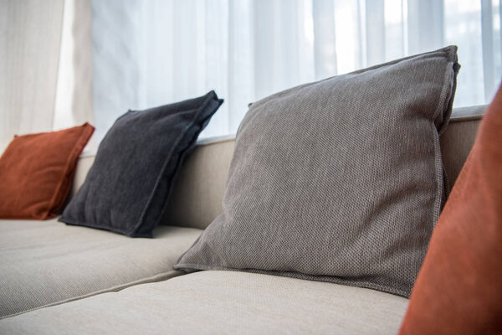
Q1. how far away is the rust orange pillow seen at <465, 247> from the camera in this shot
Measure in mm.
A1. About 834 mm

